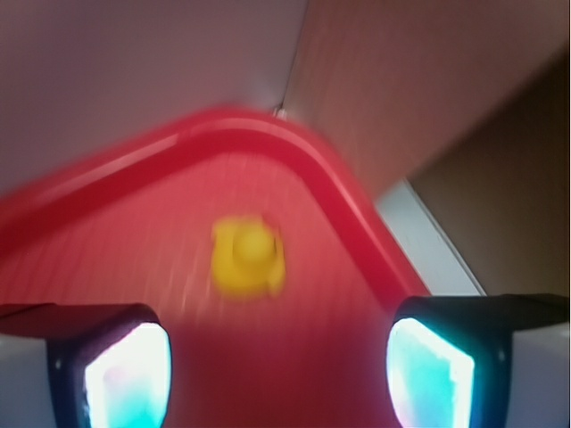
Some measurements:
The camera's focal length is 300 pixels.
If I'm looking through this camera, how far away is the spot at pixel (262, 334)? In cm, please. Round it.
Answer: 13
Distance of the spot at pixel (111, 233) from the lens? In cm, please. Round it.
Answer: 13
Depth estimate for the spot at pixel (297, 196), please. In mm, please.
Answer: 153
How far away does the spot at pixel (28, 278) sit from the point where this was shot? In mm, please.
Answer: 119
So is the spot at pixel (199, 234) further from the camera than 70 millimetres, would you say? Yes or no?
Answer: yes
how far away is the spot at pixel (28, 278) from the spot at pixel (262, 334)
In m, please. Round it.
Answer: 0.10
